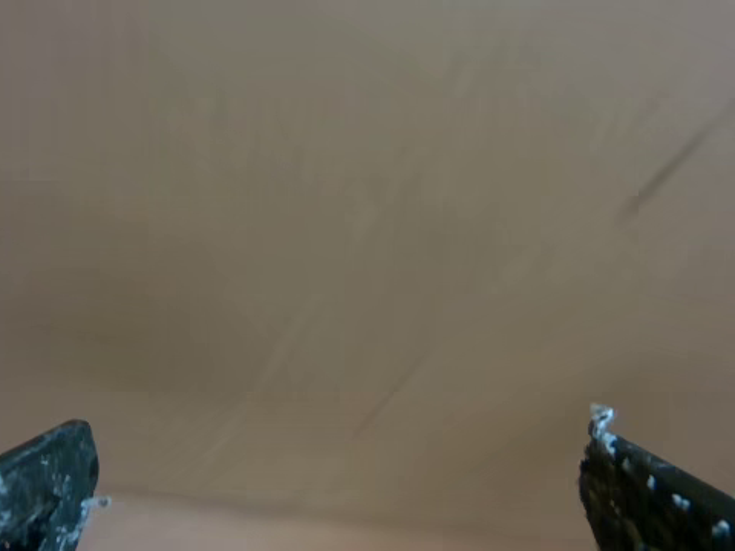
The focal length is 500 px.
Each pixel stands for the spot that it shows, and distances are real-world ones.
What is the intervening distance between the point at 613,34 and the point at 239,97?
0.747ft

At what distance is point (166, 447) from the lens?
48.5cm

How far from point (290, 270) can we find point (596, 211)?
0.24m

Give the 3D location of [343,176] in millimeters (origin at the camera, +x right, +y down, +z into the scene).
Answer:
(-16, -67, 336)

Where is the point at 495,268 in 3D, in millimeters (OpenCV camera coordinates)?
(103, -6, 410)

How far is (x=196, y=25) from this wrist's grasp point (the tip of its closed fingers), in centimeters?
25.4

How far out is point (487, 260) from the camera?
0.40 meters

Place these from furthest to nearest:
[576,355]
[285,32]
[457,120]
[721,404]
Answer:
[721,404]
[576,355]
[457,120]
[285,32]

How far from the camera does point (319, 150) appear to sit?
1.053ft

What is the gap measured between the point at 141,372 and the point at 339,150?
0.26m

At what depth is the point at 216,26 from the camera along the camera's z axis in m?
0.27

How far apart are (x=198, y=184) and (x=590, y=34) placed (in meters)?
0.26

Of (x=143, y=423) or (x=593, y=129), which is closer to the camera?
(x=593, y=129)

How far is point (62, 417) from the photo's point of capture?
1.415 feet

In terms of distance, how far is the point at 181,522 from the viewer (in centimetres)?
56.3

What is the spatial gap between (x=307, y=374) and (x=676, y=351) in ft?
1.26

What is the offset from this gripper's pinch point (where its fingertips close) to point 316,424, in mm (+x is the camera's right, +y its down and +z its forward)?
(-48, 119, 412)

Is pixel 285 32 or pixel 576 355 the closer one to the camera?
pixel 285 32

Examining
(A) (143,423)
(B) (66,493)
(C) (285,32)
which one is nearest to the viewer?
(B) (66,493)

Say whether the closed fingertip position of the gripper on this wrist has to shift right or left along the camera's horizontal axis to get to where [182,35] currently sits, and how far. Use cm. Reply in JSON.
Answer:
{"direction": "left", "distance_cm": 9.5}

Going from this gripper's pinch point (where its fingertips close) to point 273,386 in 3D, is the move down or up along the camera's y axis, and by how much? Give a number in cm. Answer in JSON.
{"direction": "down", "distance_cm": 6.9}

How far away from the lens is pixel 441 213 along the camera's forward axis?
36.7cm

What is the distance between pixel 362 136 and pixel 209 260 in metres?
0.14

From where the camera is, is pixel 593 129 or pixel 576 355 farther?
pixel 576 355

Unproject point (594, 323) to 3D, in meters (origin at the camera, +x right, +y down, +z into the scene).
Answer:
(0.212, 0.045, 0.474)

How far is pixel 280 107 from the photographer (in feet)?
0.98

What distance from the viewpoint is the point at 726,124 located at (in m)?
0.36
